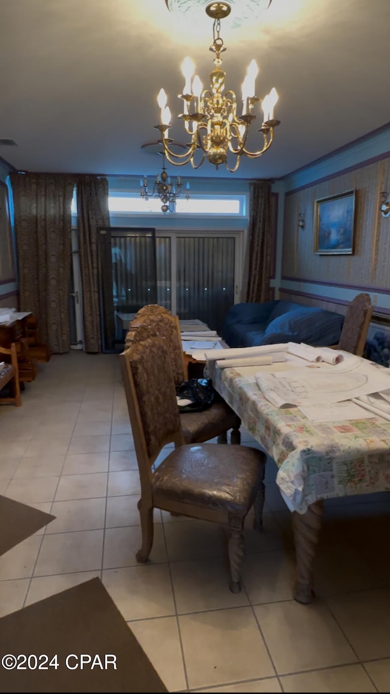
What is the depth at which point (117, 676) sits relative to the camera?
1410 mm

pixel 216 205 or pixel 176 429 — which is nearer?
pixel 176 429

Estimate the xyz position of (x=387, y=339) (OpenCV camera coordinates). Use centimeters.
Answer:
(170, -6, 376)

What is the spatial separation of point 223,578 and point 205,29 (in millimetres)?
2621

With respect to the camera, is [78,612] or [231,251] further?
[231,251]

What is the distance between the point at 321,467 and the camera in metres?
1.44

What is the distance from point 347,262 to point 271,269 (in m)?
1.92

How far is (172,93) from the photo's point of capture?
296 centimetres

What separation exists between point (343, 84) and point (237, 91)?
27.6 inches

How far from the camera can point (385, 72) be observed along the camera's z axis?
262cm

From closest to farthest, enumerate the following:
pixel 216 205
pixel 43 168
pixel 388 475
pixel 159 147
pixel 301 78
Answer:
pixel 388 475, pixel 301 78, pixel 159 147, pixel 43 168, pixel 216 205

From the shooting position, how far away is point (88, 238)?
582 centimetres

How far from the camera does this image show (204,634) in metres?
1.58

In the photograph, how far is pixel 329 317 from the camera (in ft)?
14.4

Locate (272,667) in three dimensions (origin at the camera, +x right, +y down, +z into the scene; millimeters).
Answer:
(263, 1092, 1454)

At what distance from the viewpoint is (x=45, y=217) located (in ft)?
18.6

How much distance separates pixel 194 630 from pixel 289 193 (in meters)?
5.57

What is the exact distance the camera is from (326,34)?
2193mm

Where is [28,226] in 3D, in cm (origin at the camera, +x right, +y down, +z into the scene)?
(-221, -160, 569)

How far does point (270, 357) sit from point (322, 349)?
0.39 m

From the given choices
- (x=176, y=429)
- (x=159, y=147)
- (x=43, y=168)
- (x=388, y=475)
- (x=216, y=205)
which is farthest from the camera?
(x=216, y=205)

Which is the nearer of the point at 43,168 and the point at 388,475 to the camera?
the point at 388,475

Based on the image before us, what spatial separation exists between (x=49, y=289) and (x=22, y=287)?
35cm
